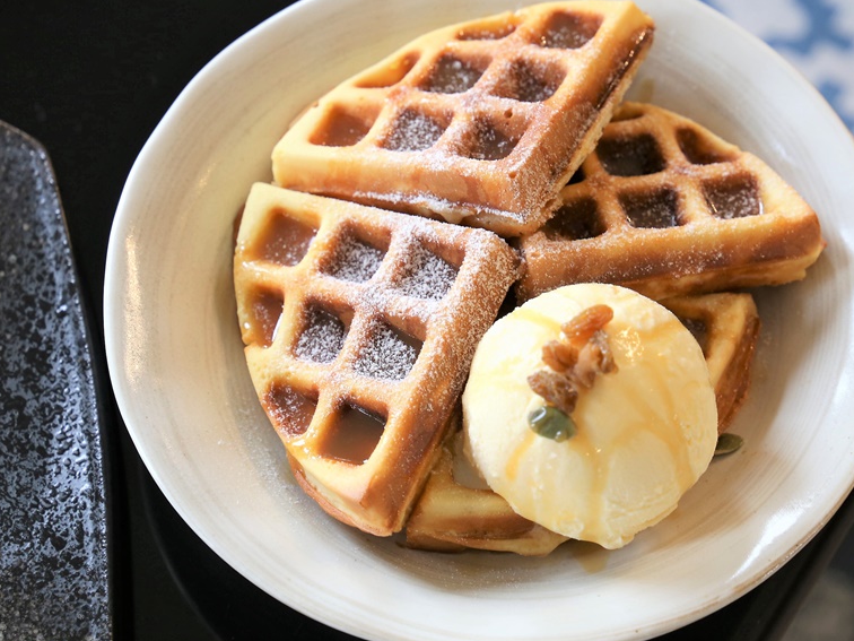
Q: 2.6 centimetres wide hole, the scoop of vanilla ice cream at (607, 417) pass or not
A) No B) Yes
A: A) No
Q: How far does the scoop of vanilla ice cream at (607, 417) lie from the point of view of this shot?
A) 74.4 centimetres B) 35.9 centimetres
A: B) 35.9 centimetres
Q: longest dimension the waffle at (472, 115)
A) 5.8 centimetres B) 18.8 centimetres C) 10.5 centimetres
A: C) 10.5 centimetres
